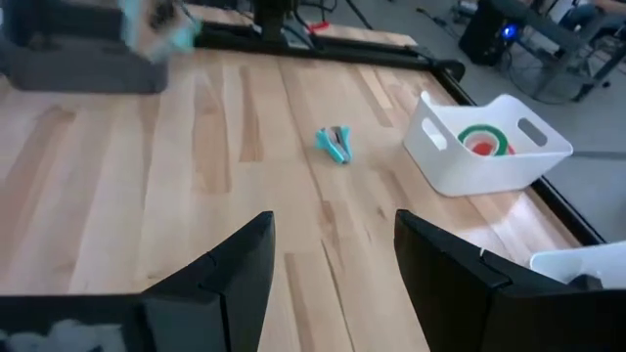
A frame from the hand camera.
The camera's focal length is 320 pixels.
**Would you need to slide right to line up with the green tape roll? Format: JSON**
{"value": true}

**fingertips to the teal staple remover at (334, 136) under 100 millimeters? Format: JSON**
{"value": false}

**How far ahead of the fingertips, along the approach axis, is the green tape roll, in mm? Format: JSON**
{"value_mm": 332}

